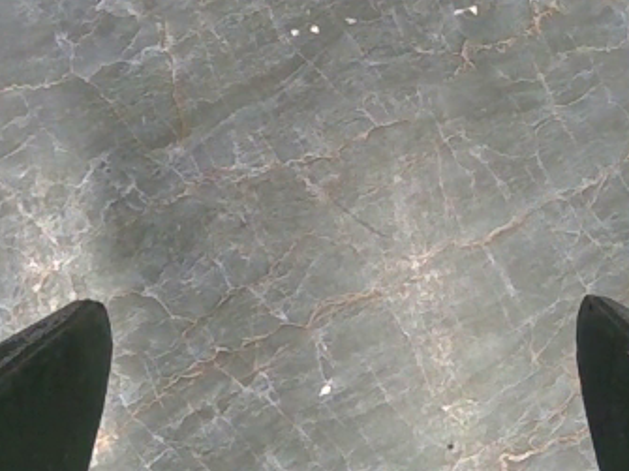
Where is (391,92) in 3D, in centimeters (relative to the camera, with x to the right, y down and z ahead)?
(2.9, -5.3, 29.8)

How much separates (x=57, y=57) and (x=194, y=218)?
71 millimetres

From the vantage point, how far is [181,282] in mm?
292

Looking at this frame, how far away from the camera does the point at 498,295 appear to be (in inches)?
12.39

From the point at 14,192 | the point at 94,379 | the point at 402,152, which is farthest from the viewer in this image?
the point at 402,152

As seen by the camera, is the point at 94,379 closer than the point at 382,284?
Yes

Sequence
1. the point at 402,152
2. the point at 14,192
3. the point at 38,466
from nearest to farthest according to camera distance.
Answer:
1. the point at 38,466
2. the point at 14,192
3. the point at 402,152

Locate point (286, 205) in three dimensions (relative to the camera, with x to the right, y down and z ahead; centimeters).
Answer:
(-1.0, -1.1, 29.6)

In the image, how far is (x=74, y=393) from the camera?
131mm

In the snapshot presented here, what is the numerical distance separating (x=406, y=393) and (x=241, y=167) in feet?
0.351

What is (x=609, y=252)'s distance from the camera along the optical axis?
1.054 feet

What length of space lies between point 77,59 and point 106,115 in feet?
0.068

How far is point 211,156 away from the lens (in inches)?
11.38

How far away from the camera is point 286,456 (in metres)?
0.307

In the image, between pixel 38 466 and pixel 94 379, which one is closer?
pixel 38 466

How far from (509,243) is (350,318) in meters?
0.069

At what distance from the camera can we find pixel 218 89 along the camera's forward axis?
28.6 centimetres

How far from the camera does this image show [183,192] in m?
0.289

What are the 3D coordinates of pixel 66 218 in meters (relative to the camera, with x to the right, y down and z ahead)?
(-0.085, -0.006, 0.283)

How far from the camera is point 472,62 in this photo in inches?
11.88

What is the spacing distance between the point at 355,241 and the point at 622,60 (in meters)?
0.128

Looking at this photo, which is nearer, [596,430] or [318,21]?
[596,430]
